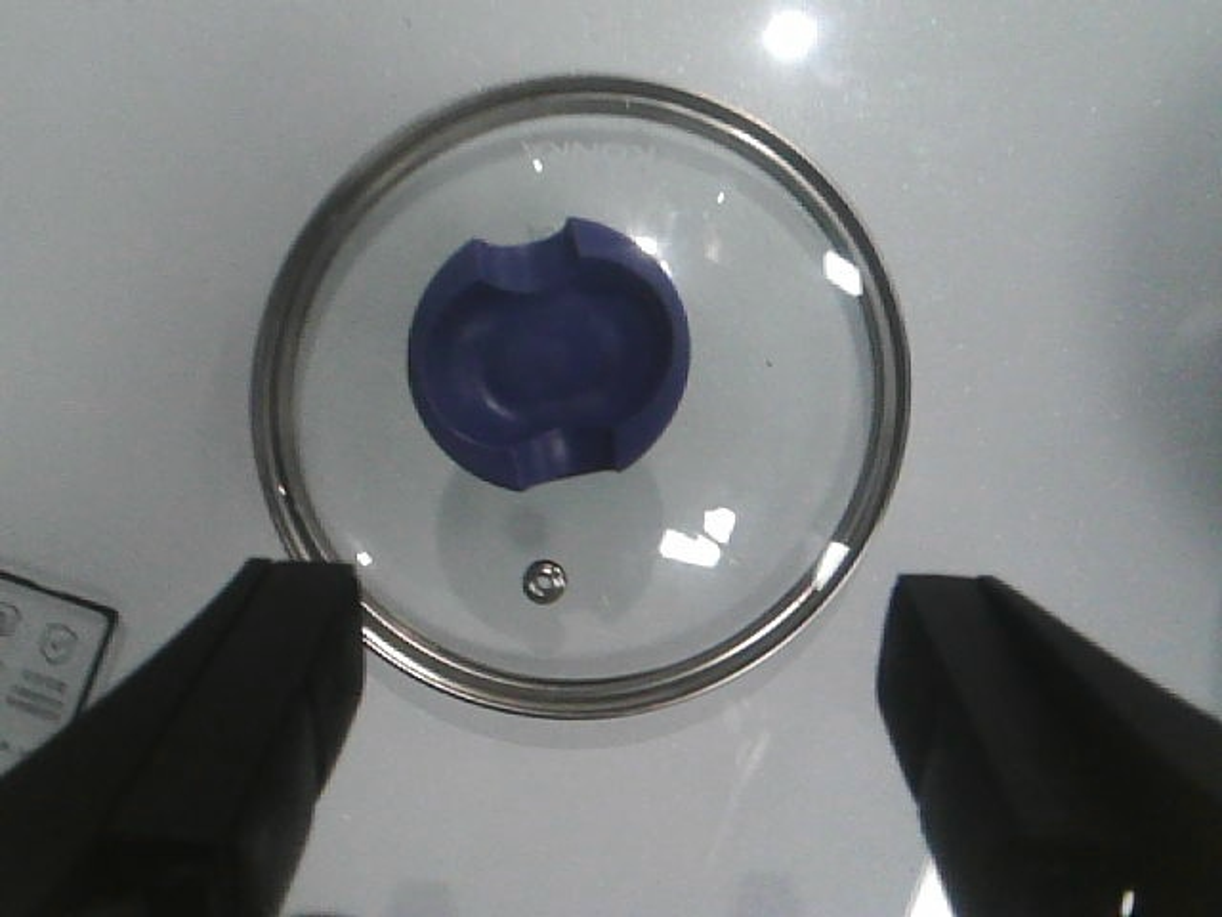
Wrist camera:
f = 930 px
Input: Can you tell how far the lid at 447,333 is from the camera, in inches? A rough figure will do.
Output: 8 in
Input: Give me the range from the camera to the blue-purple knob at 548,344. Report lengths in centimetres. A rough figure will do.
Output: 21 cm
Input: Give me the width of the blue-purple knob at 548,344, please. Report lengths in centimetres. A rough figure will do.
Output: 6 cm
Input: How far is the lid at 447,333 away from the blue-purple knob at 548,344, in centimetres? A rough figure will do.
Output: 2 cm
